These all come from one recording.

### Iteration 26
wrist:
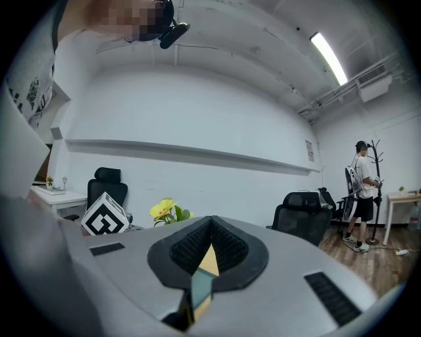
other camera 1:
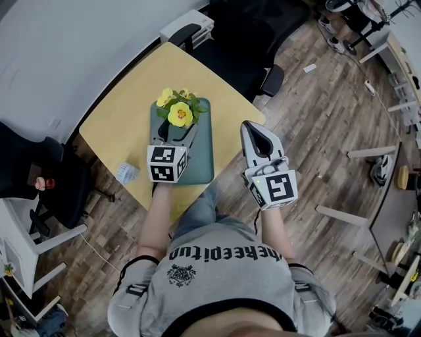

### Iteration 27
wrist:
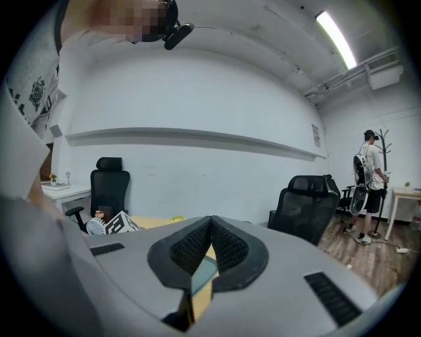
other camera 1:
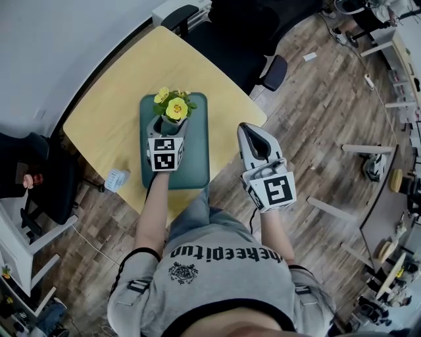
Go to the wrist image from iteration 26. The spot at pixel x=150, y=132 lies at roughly 1.02 m from the camera.
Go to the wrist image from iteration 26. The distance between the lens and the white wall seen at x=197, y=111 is 1.22 m.
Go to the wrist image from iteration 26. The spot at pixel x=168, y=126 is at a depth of 1.09 m.
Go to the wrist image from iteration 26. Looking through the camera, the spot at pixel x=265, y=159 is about 1.42 m away.
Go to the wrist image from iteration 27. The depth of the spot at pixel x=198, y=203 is 1.20 m.
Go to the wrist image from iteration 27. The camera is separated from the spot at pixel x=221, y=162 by 1.27 m.
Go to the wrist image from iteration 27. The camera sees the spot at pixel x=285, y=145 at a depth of 1.38 m.
